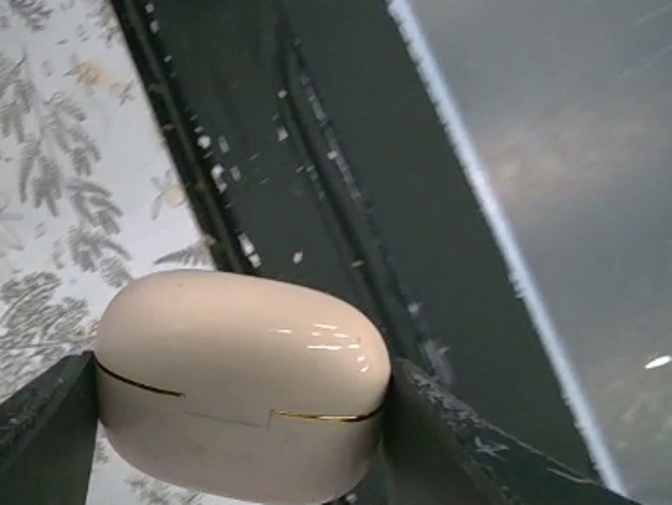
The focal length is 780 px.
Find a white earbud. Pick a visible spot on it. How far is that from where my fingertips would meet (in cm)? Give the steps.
Where the fingertips would meet: pixel (237, 378), depth: about 14.9 cm
White earbud: pixel (242, 361), depth: about 12.7 cm
Ahead = object depth - fingertip depth = 12.7 - 14.9 = -2.2 cm
Right of the fingertips: about 0.1 cm
Down from the fingertips: about -0.5 cm
Straight-line distance = sqrt(ahead^2 + right^2 + down^2) = sqrt((-2.2)^2 + 0.1^2 + (-0.5)^2) = 2.3 cm
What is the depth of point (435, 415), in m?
0.111
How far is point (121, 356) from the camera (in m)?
0.132
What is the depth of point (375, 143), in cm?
36.0
